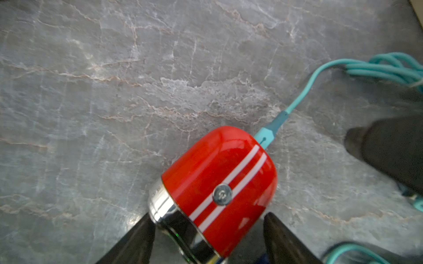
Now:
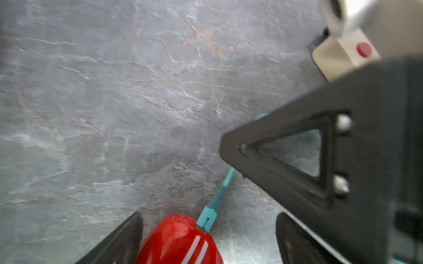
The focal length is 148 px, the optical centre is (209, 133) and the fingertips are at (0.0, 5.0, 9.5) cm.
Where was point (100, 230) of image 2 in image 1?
[165, 123]
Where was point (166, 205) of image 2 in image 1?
[227, 116]
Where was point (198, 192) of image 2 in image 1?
[261, 112]
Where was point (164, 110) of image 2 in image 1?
[235, 21]
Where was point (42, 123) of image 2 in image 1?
[118, 9]
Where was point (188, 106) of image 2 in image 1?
[261, 22]
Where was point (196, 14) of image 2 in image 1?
out of view
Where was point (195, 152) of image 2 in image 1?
[262, 71]
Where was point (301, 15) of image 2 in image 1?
out of view
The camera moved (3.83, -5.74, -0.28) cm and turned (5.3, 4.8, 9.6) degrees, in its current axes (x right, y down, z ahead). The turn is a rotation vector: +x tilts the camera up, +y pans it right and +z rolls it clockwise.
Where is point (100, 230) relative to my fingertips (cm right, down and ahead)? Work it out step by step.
In image 1: (165, 123)
Lens distortion: small
Without the rotation = (165, 123) rotated by (-5.3, -4.8, -9.6) degrees = (151, 145)
Disparity in y = 145 - 230 = -85 px
Pixels from centre = 145 - 133 = 12 px
Depth = (focal length · move down - pixels from centre · move ahead) / disparity = (148 · (-5.74) - 12 · (-0.28)) / (-85) = (-849.52 - (-3.36)) / (-85) = -846.16 / (-85) = 10.0 cm
Right of the camera ≈ -7.4 cm
Down from the camera ≈ 6.2 cm
Offset = (right, down, depth) - fingertips = (-7.4, 6.2, 10.0) - (0.0, 5.0, 9.5) = (-7.4, 1.2, 0.5) cm
Between the fingers? no
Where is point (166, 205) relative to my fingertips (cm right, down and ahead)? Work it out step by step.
In image 1: (227, 116)
Lens distortion: small
Without the rotation = (227, 116) rotated by (-5.3, -4.8, -9.6) degrees = (213, 128)
Disparity in y = 128 - 205 = -77 px
Pixels from centre = 128 - 133 = -5 px
Depth = (focal length · move down - pixels from centre · move ahead) / disparity = (148 · (-5.74) - (-5) · (-0.28)) / (-77) = (-849.52 - 1.4) / (-77) = -850.92 / (-77) = 11.1 cm
Right of the camera ≈ -3.3 cm
Down from the camera ≈ 5.1 cm
Offset = (right, down, depth) - fingertips = (-3.3, 5.1, 11.1) - (0.0, 5.0, 9.5) = (-3.3, 0.1, 1.6) cm
Between the fingers? maybe
